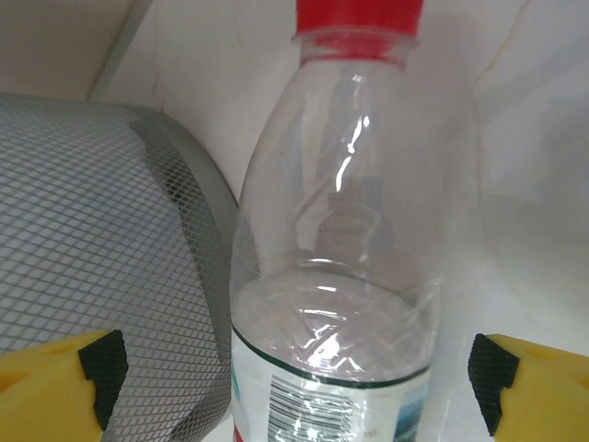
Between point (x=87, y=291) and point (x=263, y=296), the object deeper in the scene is point (x=87, y=291).
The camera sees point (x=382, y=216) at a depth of 10.3 centimetres.
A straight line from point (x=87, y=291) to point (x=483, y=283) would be 13.2 centimetres long.
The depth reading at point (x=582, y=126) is 9.4 centimetres.
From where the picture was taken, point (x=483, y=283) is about 11.6 centimetres away.
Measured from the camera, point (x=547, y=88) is 9.7 centimetres away.
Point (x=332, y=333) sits 9.4 centimetres from the camera.
